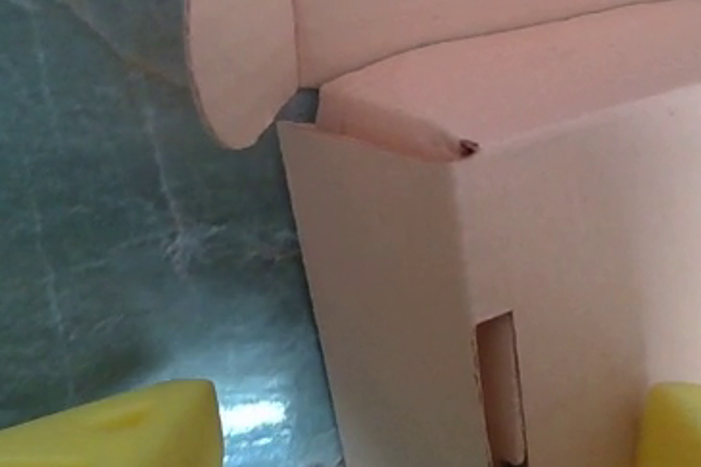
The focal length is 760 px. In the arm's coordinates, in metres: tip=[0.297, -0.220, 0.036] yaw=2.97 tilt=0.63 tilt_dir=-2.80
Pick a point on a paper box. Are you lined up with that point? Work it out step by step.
Paper box: at (646, 129)
Where the gripper would land if lowered straight down: (430, 416)
Gap right in the picture: about 0.019 m
Gap up in the picture: about 0.036 m
Picture right, in the arm's axes = (cos(yaw), sin(yaw)) = (cos(2.97), sin(2.97)) = (-0.985, 0.171)
Picture up, in the arm's axes = (-sin(yaw), cos(yaw)) = (-0.171, -0.985)
Move = gap right * picture right + gap up * picture up = 0.019 * (-0.985, 0.171) + 0.036 * (-0.171, -0.985) = (-0.025, -0.032) m
Target = tip + move = (0.297, -0.220) + (-0.025, -0.032) = (0.272, -0.252) m
Distance to move = sqrt((-0.025)^2 + (-0.032)^2) = 0.041 m
Lined up (within 0.02 m)? 0.041 >= 0.02, so no
